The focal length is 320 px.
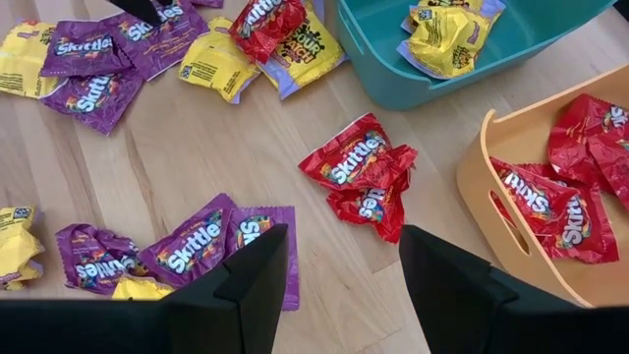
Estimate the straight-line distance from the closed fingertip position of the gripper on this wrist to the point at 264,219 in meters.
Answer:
0.164

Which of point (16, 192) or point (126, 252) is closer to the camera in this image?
point (126, 252)

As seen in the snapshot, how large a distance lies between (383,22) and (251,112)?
0.528ft

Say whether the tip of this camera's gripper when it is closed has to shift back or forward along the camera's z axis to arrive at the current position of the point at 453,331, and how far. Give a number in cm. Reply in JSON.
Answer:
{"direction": "back", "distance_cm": 3.6}

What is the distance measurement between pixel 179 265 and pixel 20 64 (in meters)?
0.262

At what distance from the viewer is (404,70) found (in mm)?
303

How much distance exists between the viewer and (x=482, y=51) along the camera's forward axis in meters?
0.304

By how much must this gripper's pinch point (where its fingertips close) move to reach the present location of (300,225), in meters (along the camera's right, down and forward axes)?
(-0.022, 0.021, 0.161)

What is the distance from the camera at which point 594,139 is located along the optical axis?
0.865 feet

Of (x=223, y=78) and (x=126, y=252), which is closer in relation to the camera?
(x=126, y=252)

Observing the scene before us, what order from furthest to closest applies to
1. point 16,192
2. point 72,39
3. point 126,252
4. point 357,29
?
point 72,39 > point 16,192 > point 126,252 > point 357,29

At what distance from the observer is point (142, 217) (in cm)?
27.4

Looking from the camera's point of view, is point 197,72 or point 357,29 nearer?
point 357,29

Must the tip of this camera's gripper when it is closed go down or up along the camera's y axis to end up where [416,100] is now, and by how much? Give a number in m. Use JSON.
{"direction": "up", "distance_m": 0.083}

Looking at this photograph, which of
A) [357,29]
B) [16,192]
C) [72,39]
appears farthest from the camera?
[72,39]

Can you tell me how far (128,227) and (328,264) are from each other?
17.4 centimetres

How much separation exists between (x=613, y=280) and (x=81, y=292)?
0.422 metres

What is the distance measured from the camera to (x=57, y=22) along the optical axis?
328 mm

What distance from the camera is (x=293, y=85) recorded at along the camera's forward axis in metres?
0.291

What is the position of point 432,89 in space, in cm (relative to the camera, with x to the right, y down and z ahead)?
(9.1, -6.8, 24.2)

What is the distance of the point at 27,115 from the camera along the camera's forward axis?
0.301 m

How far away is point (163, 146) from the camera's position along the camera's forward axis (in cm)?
29.1

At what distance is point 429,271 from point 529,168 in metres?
0.243

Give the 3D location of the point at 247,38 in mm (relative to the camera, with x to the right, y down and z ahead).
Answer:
(-60, -127, 285)

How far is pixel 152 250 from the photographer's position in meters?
0.247

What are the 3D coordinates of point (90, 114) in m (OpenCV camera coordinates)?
(-0.205, -0.060, 0.289)

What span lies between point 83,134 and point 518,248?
374 mm
